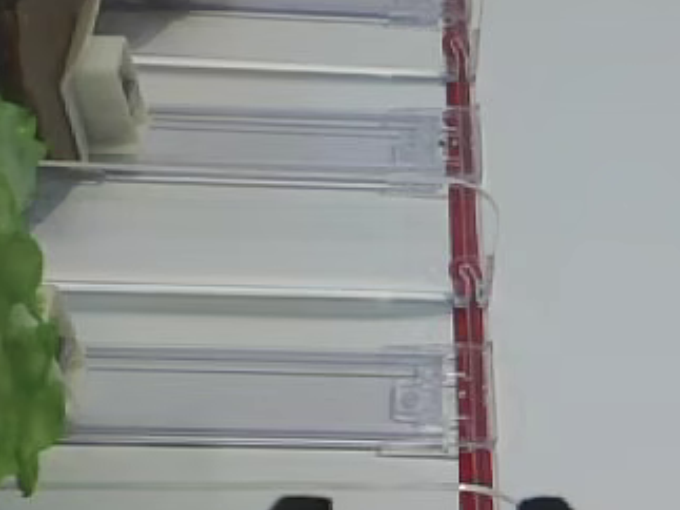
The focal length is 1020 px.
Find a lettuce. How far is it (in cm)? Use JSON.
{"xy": [7, 315], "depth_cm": 23.8}
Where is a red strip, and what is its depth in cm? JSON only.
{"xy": [468, 285], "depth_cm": 36.3}
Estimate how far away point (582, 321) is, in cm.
35.7
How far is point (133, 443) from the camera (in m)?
0.32
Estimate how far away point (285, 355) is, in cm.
34.1
